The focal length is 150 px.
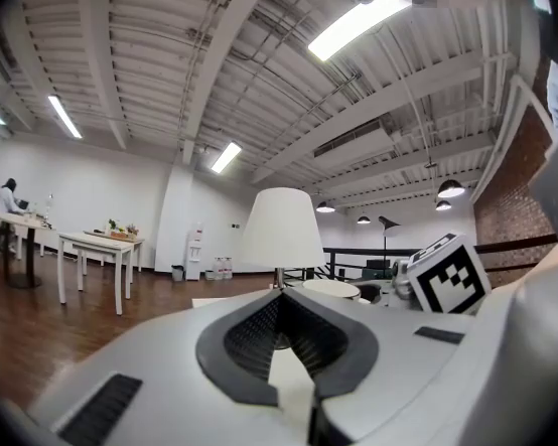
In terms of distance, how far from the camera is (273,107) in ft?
6.40

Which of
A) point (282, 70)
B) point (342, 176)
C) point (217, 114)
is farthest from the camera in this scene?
point (342, 176)

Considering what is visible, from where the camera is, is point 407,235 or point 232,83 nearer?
point 232,83

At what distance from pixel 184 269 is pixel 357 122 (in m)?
4.19

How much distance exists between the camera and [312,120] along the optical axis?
2.17 metres

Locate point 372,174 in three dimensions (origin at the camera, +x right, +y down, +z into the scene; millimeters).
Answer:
(2295, -1165, 3274)

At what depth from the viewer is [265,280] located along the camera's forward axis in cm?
375.6

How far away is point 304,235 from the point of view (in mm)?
304

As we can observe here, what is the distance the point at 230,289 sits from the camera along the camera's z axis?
9.141 feet

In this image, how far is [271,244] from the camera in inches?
11.20

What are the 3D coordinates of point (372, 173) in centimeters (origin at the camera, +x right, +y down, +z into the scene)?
(229.9, -119.2, 327.5)

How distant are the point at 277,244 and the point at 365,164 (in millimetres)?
4029

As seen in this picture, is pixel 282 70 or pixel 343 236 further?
pixel 343 236

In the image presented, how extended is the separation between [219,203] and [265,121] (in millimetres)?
2375

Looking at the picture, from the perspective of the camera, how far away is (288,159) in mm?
2968

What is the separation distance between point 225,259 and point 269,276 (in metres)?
1.41

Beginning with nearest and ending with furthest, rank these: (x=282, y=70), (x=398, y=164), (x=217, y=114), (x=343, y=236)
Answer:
(x=282, y=70) → (x=217, y=114) → (x=398, y=164) → (x=343, y=236)

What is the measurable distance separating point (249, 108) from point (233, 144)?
2.135 ft

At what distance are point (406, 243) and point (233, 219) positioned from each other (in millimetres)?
5664

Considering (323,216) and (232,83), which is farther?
(323,216)

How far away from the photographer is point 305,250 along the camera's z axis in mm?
293

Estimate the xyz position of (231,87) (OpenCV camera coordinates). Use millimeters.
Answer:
(-667, -1860, 1574)

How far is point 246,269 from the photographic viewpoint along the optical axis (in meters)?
4.16
